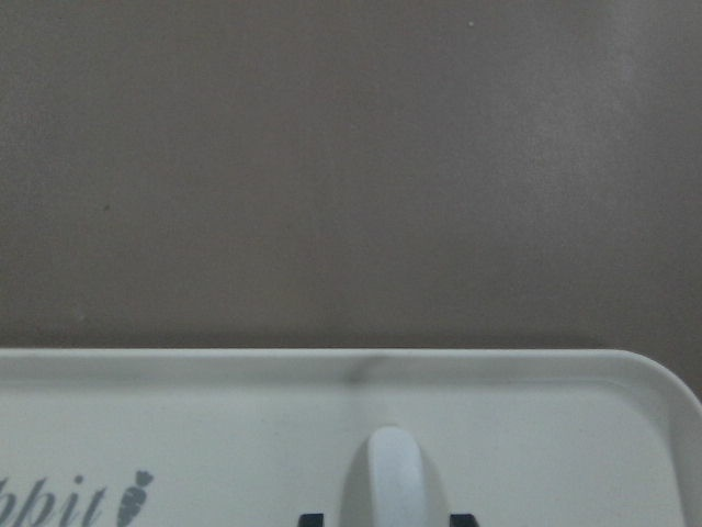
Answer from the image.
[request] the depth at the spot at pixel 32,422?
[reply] It's about 16.3 centimetres away.
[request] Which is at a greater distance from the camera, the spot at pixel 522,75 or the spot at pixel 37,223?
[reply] The farther one is the spot at pixel 522,75.
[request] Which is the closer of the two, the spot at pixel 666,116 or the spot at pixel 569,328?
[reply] It's the spot at pixel 569,328.
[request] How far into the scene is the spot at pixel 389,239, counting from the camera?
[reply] The camera is 20.0 centimetres from the spot at pixel 389,239.
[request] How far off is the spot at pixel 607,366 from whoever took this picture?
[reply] Close to 18.7 centimetres.
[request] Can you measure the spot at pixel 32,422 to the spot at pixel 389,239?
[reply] About 13.7 centimetres apart.
